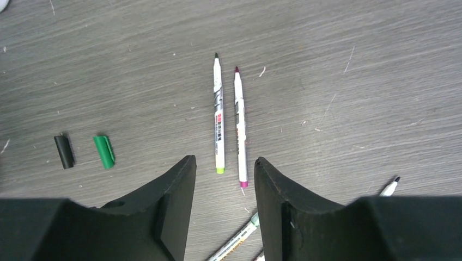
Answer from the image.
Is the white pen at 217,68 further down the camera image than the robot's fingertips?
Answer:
No.
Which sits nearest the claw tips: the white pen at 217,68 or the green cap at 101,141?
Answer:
The white pen.
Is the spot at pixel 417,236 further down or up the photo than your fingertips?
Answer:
Down.
